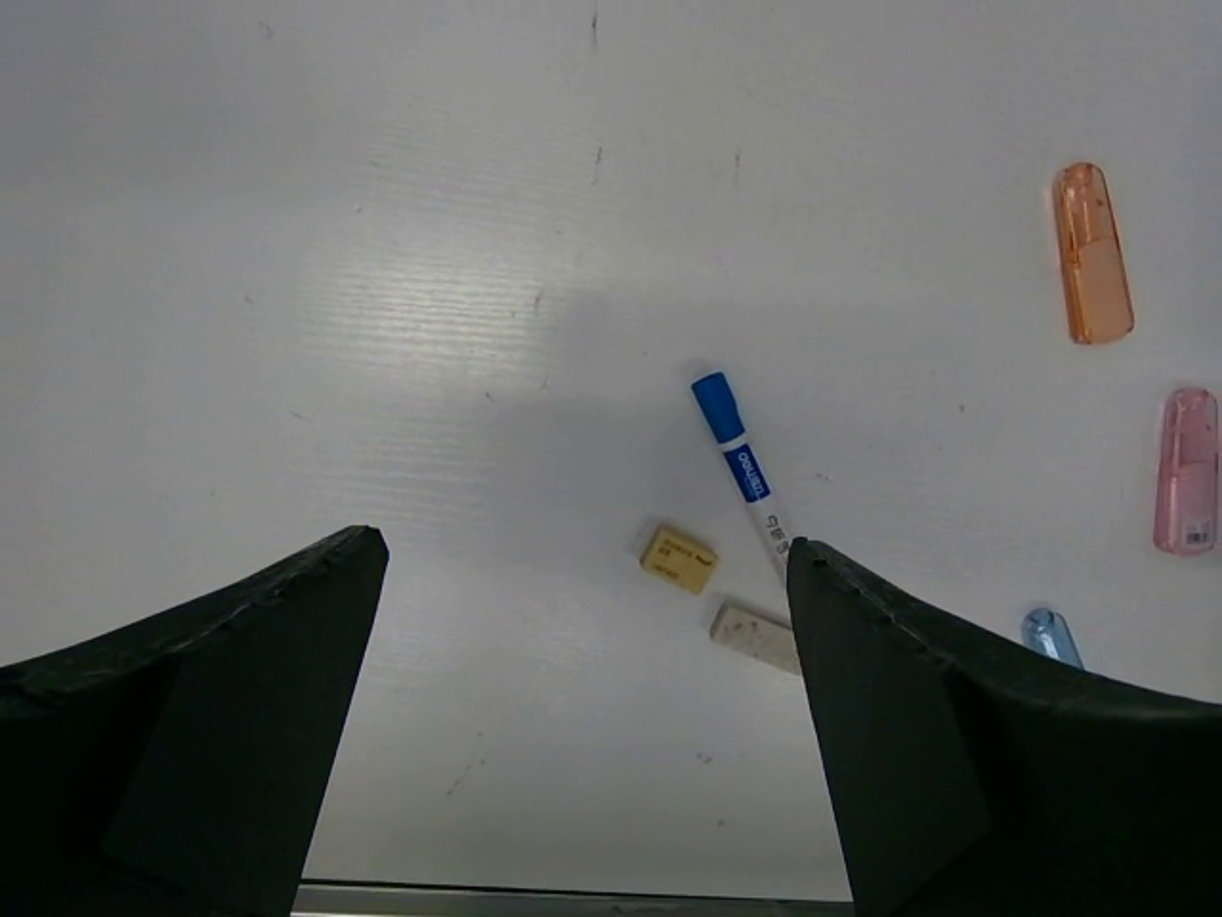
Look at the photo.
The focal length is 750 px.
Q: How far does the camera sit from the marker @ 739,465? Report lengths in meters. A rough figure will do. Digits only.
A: 0.36
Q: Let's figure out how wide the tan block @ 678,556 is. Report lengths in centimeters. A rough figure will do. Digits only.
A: 3
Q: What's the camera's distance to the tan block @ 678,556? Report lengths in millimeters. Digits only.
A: 363
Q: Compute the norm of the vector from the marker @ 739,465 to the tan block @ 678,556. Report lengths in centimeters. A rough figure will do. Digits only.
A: 5
